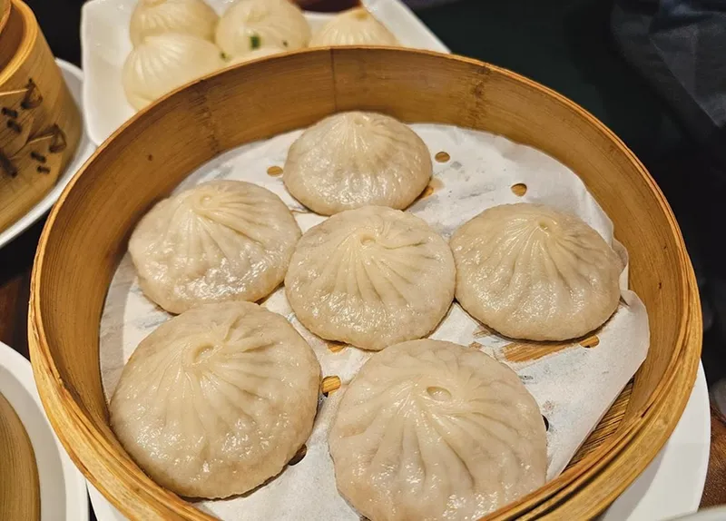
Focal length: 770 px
(1) Give your best guess for how wide the soup dumpling seen at <216, 400> is. Answer in cm. A rough figure will do. Just the number.
Solution: 6
(2) the depth at the soup dumpling seen at <216, 400> (cm)? A rough figure will do. Just the number.
Solution: 21
